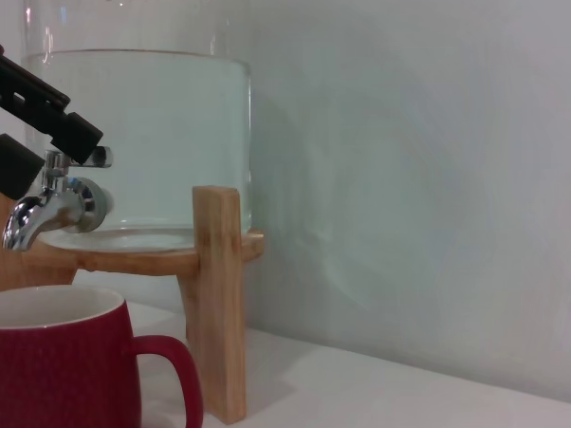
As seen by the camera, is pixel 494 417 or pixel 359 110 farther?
pixel 359 110

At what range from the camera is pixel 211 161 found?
0.37m

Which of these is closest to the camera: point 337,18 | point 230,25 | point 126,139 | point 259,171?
point 126,139

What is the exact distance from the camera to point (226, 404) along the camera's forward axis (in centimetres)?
35.3

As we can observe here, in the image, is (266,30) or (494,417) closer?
(494,417)

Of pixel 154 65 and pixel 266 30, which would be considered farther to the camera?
pixel 266 30

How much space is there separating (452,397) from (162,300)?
0.32 meters

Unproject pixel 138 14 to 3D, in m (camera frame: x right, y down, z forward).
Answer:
(-0.088, -0.119, 0.347)

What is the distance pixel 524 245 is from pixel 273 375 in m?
0.20

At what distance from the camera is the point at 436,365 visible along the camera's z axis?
44.3cm

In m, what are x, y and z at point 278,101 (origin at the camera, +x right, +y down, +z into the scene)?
(-0.006, -0.096, 0.490)

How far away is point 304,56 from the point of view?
469 millimetres

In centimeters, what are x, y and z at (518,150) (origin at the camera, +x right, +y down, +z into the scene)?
(15.6, -4.2, 38.7)

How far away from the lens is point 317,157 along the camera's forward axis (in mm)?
477

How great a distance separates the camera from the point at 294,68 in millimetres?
476

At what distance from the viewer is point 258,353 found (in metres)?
0.48

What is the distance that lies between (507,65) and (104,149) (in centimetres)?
26.4

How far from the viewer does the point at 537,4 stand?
36.8cm

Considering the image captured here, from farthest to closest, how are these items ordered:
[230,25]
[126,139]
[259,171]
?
1. [259,171]
2. [230,25]
3. [126,139]

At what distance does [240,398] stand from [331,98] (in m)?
0.24

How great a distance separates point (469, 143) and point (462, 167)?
0.02 m

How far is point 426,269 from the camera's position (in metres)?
0.44

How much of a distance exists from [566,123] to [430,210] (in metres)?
0.11
